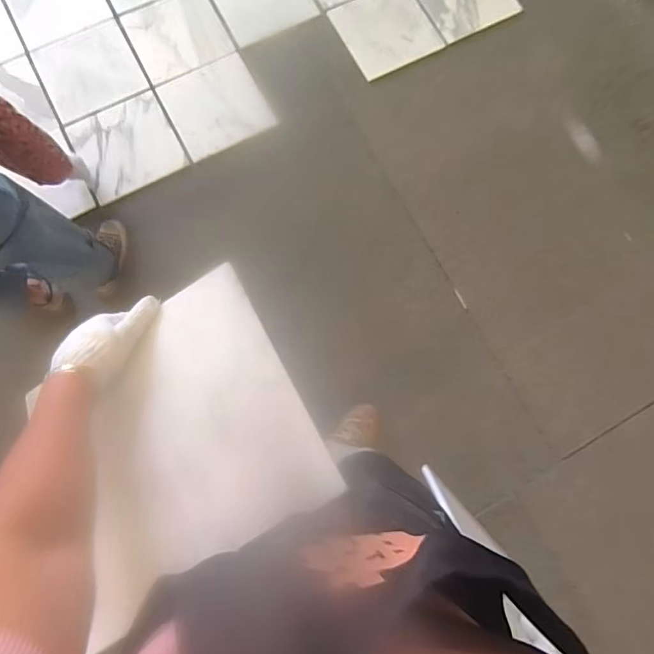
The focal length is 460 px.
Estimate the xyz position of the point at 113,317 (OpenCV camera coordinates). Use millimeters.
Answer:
(-252, -13, 534)

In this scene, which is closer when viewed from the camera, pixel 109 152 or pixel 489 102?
pixel 109 152

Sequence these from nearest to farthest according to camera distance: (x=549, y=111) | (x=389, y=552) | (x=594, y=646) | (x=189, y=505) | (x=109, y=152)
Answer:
1. (x=389, y=552)
2. (x=189, y=505)
3. (x=109, y=152)
4. (x=549, y=111)
5. (x=594, y=646)

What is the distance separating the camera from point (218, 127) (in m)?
1.390

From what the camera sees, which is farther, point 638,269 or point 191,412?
point 638,269

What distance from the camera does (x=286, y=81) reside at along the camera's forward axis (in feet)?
4.615

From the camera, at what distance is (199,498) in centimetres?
45.3

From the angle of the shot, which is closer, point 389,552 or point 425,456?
point 389,552

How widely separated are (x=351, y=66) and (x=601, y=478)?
5.554ft

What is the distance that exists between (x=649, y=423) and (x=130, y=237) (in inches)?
70.07

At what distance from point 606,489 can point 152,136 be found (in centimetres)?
198.1

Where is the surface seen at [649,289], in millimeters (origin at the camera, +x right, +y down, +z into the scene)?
(1080, -130, 1536)

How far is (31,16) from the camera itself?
1345mm

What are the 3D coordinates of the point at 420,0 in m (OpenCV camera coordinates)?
(0.313, -1.093, 1.461)

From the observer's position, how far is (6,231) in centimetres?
75.7

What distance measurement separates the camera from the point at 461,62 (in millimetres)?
1482

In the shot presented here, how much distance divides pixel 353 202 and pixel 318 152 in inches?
7.71

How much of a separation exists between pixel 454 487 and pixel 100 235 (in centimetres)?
123.1

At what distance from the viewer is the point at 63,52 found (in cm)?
134.6

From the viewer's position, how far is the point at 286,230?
4.762ft

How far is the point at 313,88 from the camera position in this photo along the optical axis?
138.4 cm

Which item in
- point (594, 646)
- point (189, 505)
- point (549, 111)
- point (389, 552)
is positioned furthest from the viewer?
point (594, 646)

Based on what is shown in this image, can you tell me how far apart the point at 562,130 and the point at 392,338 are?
2.983 ft
